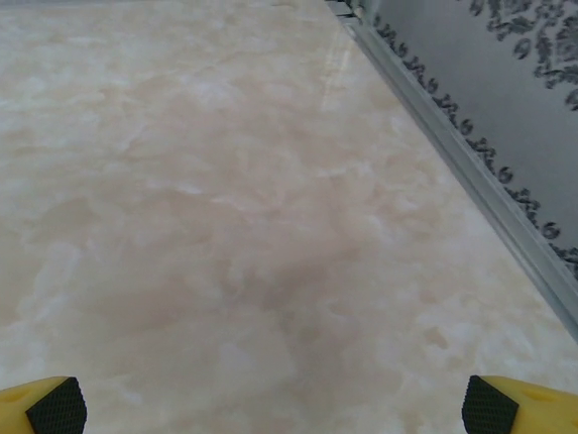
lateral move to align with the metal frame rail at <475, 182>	0.15 m to the right
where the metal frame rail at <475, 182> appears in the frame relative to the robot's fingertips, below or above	above
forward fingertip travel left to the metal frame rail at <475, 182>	0.21 m
